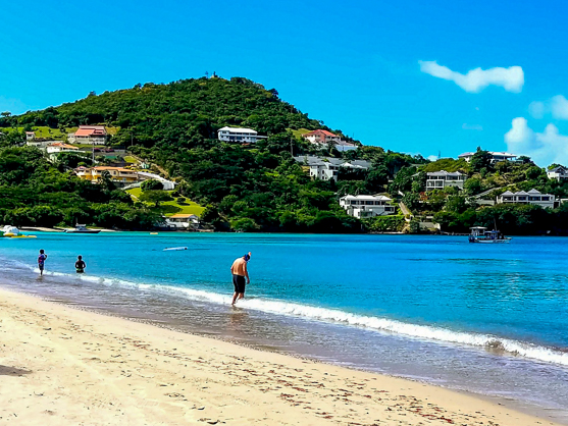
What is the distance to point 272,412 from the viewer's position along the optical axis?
26.2 feet

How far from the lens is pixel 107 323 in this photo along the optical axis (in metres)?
17.5

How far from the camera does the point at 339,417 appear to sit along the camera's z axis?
7883 millimetres

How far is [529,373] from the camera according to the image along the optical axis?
1182 cm

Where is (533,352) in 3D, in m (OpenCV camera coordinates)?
(5.55, 3.13, 13.86)

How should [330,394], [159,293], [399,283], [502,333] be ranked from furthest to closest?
[399,283], [159,293], [502,333], [330,394]

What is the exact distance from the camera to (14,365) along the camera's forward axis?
33.0 ft

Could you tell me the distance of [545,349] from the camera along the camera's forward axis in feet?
46.7

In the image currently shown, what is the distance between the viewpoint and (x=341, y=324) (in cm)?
1906

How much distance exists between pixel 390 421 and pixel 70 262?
148 feet

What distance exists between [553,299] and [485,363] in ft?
47.6

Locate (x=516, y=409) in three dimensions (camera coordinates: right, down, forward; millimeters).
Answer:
(3352, 2862, 9013)

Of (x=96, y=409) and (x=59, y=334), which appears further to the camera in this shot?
(x=59, y=334)

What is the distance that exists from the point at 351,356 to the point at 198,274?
25.4m

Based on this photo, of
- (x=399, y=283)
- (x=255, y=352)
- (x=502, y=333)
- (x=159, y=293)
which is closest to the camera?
(x=255, y=352)

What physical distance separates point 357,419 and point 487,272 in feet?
122

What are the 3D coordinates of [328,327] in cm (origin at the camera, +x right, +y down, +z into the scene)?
(129, 321, 1832)

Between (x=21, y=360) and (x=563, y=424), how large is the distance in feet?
25.7

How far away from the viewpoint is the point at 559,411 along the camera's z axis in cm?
895

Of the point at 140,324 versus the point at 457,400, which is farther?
the point at 140,324

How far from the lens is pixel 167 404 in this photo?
817cm

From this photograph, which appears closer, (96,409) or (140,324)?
(96,409)

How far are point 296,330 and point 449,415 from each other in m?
9.43
